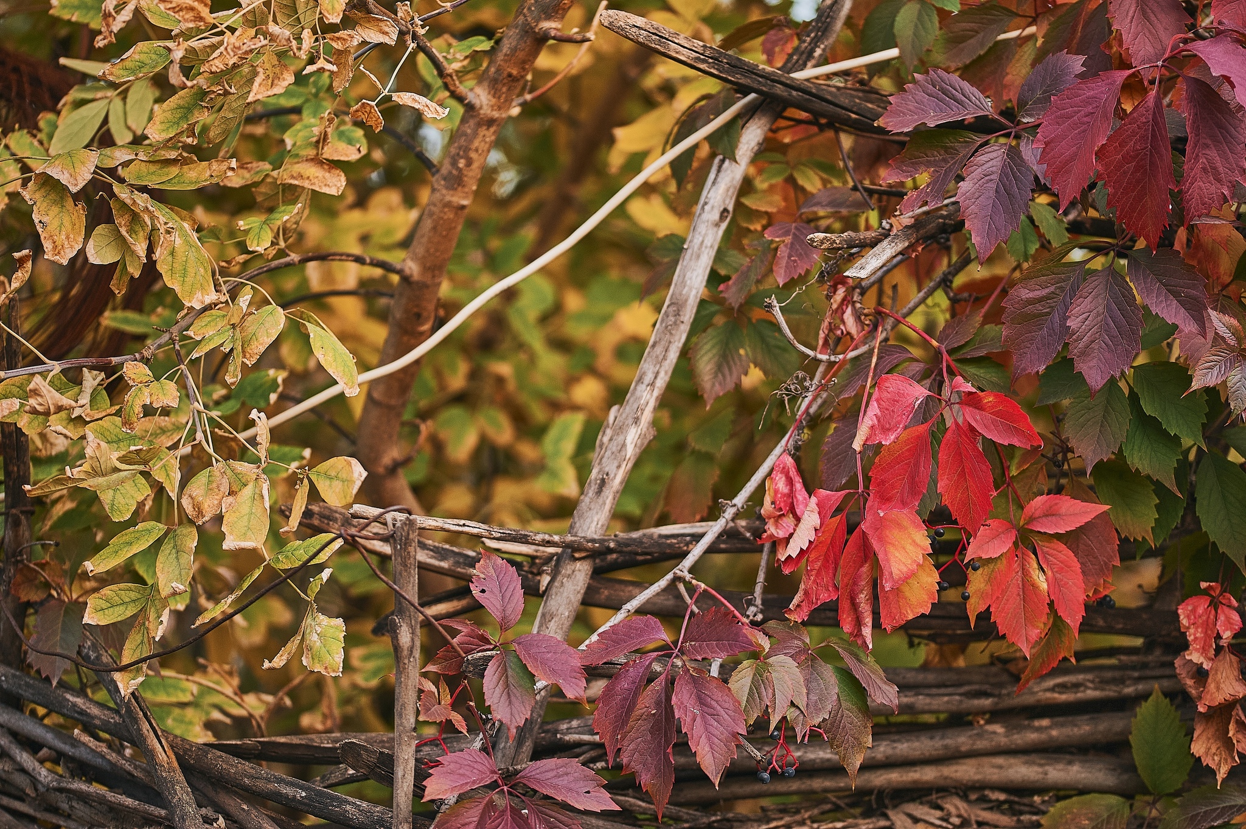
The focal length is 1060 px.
Which object lies further away from the lens, the weathered wooden stick near (753, 73) or the purple leaf near (1140, 170)?
Answer:
The weathered wooden stick
How long is the purple leaf near (1140, 170) in actual size in centimeters?
Answer:
8.2 cm
Test: the green leaf near (1160, 744) width greater than 6.6 cm? Return a boolean.
Answer:
False
So how long's the green leaf near (1160, 744) in centimeters?
Answer:
7.2 cm
How far back from the lens is the wooden branch near (941, 777) in centimeters?
Answer:
72.8 cm
